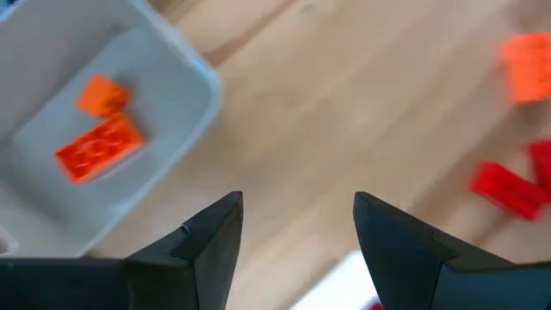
Operator: Say the depth of the red block located at [515, 194].
(A) 12.1 centimeters
(B) 2.5 centimeters
(C) 26.5 centimeters
(D) 5.5 centimeters
Robot: C
Operator: What's the approach-axis offset to the orange block located at [114, 139] from the fingertips?
(A) 4.2 centimeters
(B) 7.4 centimeters
(C) 23.5 centimeters
(D) 13.2 centimeters
Robot: D
Operator: Is the gripper more to the left than the red block located at [515, 194] is?
(A) Yes
(B) No
Robot: A
Operator: Give me the side offset to the orange block located at [114, 139], measured from the fingertips.
(A) left by 15.1 centimeters
(B) right by 15.1 centimeters
Robot: A
